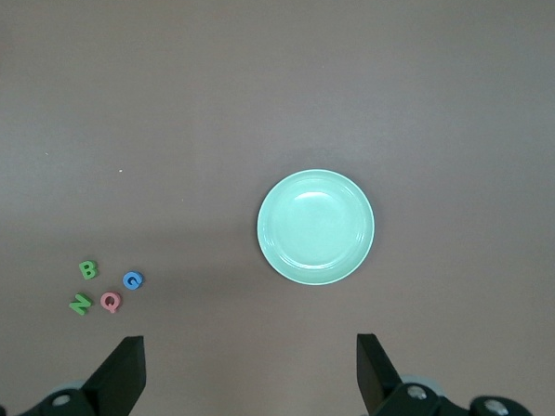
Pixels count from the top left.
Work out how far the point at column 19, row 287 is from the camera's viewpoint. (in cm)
roughly 64.1 centimeters
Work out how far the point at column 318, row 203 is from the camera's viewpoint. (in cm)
roughly 62.5 centimeters
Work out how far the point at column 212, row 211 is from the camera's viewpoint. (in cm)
roughly 62.9 centimeters
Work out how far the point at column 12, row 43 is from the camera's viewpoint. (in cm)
roughly 60.4 centimeters
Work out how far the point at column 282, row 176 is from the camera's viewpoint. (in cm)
roughly 62.5 centimeters
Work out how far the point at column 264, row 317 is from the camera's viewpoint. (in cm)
roughly 64.6 centimeters
